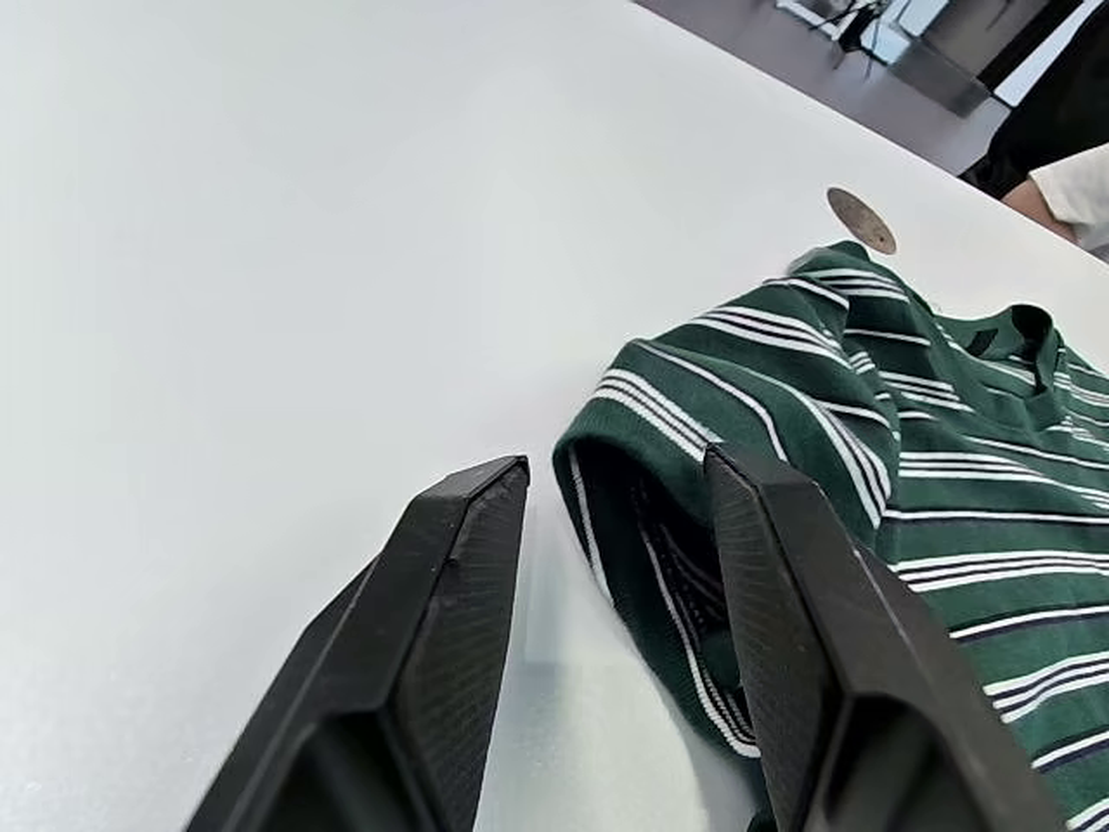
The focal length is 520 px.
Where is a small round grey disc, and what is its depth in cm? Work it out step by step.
Position in the image: (853, 212)
Endpoints: (829, 189), (893, 253)
Size in the image = √((893 - 829)² + (253 - 189)²) = 91 px
True size ≈ 5.7 cm
Depth = focal length × true size / size in the image = 520 × 5.7 / 91 = 32.6 cm
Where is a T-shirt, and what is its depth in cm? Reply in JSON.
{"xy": [953, 437], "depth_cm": 21.3}
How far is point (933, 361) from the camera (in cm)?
22.3
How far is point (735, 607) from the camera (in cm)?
7.9
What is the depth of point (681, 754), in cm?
12.6
